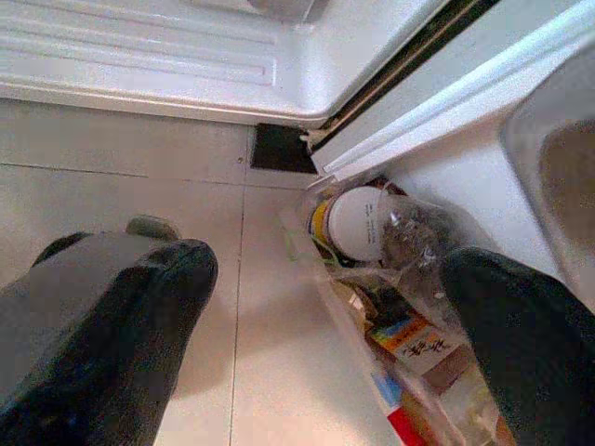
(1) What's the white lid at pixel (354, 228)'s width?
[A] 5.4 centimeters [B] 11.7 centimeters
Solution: A
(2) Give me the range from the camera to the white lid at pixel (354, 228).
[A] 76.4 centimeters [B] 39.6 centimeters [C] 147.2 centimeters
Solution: B
